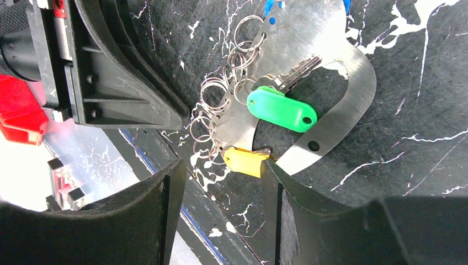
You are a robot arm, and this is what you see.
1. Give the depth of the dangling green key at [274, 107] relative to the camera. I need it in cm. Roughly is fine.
16 cm
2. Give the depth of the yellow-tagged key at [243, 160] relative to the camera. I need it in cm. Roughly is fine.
20 cm
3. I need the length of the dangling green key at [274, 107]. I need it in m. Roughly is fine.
0.05 m
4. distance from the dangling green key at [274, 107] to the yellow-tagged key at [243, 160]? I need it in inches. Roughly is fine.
2 in
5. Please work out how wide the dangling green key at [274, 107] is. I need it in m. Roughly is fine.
0.02 m
